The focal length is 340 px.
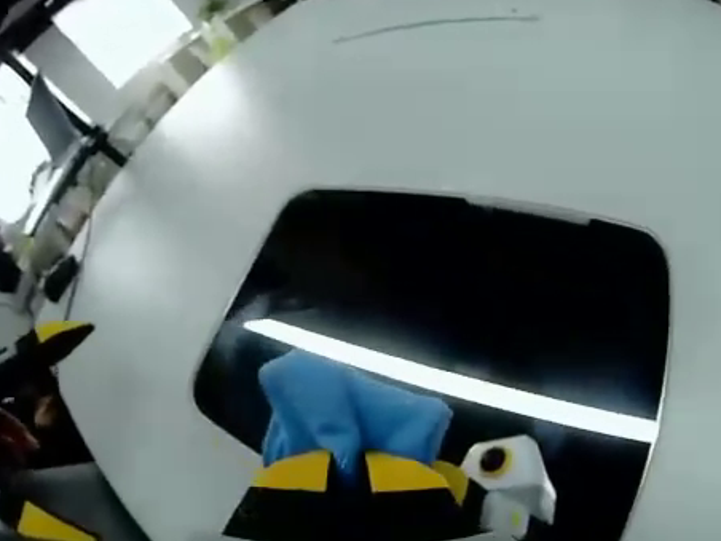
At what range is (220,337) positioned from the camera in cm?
18.9

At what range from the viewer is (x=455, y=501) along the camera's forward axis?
2.81 inches

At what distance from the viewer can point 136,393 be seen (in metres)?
0.202

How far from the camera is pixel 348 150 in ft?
0.795

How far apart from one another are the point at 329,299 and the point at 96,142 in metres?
0.940

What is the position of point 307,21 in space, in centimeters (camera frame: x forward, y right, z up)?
(58.6, -10.1, 55.3)

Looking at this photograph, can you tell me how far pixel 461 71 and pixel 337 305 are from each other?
237 millimetres

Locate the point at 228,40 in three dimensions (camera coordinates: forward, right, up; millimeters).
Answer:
(2815, -1331, 2533)

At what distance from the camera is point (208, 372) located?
178 mm

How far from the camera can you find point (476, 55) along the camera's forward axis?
10.33 inches

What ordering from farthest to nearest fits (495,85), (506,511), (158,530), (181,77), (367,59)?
(181,77)
(367,59)
(495,85)
(158,530)
(506,511)

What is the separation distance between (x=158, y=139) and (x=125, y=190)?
13.2cm

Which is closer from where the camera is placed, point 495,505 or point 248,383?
point 495,505

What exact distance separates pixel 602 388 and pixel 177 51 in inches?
190.94

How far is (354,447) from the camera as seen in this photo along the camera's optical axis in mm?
101

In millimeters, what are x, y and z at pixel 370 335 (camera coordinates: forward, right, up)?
(153, 5, -30)

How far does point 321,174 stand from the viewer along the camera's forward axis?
240mm

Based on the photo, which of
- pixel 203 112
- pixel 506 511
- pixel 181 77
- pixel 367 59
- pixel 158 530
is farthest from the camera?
pixel 181 77

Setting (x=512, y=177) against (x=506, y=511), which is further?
(x=512, y=177)

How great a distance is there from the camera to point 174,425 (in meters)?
0.173

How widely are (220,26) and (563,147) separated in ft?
12.877

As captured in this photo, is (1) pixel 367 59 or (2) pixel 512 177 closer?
(2) pixel 512 177
